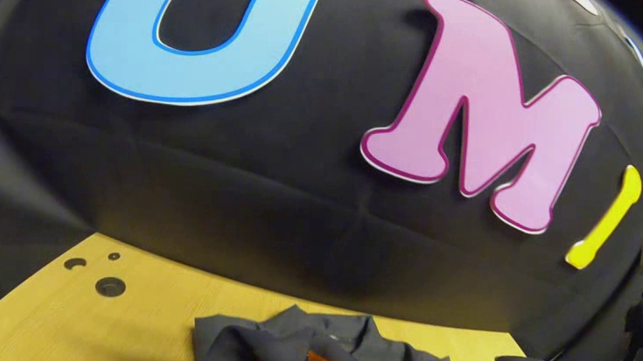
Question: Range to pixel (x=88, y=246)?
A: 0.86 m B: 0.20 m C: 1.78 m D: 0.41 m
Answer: D

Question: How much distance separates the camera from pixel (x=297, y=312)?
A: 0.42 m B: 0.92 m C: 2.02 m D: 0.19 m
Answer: A

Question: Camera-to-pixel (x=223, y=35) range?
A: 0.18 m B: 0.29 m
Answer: B

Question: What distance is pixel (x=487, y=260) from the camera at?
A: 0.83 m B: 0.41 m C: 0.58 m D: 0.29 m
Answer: B

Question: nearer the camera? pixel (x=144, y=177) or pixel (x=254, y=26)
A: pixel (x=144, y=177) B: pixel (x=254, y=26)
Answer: B

